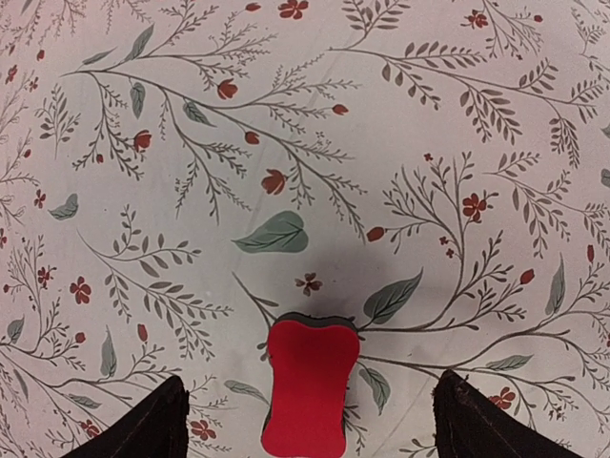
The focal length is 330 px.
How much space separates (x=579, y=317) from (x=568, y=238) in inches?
1.85

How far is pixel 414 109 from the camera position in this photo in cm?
14.6

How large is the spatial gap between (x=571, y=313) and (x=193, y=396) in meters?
0.212

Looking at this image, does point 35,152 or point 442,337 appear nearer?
point 442,337

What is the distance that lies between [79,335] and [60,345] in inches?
0.88

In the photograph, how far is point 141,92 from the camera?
156 mm

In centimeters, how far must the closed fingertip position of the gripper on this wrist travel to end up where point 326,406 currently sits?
3.9

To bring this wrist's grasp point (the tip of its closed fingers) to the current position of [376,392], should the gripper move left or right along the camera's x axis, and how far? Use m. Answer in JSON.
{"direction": "right", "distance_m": 0.033}

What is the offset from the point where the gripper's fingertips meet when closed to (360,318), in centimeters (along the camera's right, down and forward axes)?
(2.3, -1.1, 5.1)

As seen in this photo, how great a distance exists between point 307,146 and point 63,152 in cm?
15.2

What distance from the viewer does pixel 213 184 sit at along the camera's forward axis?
151 millimetres

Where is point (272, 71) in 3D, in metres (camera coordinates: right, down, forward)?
(-0.017, -0.079, 0.151)

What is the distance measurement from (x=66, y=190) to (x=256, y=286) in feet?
0.431

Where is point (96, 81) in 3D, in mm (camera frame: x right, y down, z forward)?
(-131, -91, 160)

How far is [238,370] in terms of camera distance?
147 millimetres

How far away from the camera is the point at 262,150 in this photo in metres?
0.150

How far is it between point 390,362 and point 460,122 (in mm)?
122

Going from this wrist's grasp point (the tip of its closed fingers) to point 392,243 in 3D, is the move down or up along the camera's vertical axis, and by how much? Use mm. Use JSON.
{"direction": "up", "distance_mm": 45}

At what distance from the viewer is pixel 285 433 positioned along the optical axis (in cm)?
12.4

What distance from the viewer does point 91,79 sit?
0.160 m

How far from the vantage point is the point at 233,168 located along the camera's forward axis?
15.1 cm

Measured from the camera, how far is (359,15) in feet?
0.491

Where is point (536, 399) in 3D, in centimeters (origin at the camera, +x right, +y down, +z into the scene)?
(13.0, 9.8, 13.5)
